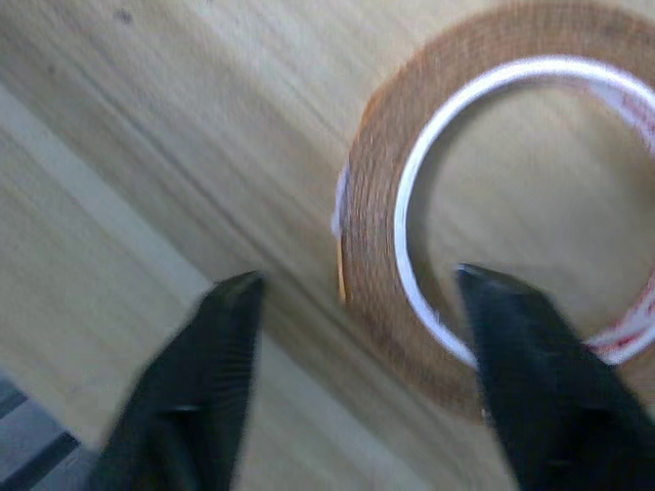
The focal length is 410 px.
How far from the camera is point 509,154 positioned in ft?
0.34

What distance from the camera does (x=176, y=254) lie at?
105mm

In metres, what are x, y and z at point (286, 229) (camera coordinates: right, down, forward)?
(-0.010, -0.004, 0.105)

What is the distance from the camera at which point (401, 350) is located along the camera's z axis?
4.24 inches

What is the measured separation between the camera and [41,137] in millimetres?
101

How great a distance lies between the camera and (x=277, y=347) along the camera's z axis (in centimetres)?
10.8

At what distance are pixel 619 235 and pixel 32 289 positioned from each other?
0.512ft

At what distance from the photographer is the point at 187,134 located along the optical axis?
0.336 feet

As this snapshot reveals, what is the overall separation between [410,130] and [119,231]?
0.08 m

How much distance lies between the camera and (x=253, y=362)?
0.297 ft

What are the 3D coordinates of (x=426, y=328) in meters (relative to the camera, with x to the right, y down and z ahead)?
(0.027, 0.022, 0.107)

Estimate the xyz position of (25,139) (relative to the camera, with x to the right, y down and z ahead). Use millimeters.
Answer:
(-76, -27, 101)

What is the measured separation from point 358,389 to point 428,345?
0.073ft

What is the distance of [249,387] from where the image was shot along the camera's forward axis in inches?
3.37

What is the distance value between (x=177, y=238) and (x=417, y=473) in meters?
0.09

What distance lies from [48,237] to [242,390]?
0.07m

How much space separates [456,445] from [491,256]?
0.05 meters

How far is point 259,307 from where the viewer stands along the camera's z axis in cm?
9.9
